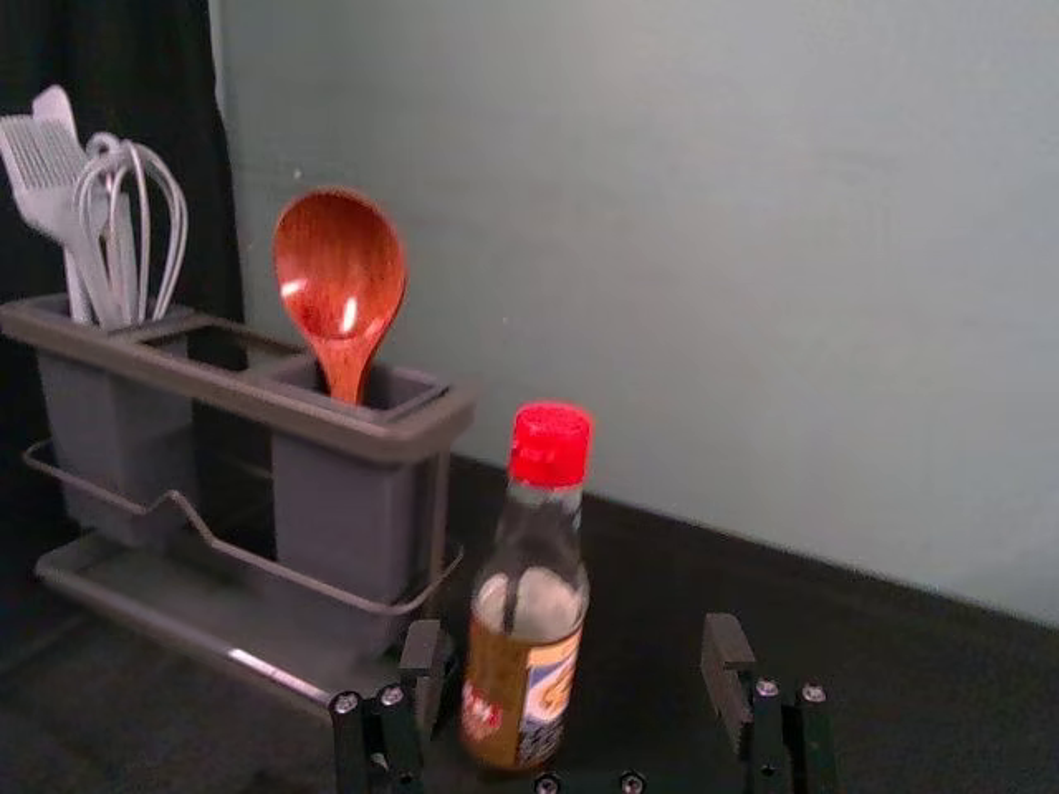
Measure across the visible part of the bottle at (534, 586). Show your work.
Real span: about 4.6 cm
Edges: (476, 577), (588, 596)
Span in the image = sqrt((588 - 476)^2 + (596 - 577)^2) = 114 px
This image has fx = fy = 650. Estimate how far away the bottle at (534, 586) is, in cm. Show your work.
Depth = focal length * real span / span in the image = 650 * 4.6 / 114 = 26.2 cm
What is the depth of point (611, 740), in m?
0.320
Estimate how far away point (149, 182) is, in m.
0.859
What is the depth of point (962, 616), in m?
0.425
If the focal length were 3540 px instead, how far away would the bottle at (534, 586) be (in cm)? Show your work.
Depth = focal length * real span / span in the image = 3540 * 4.6 / 114 = 142.8 cm
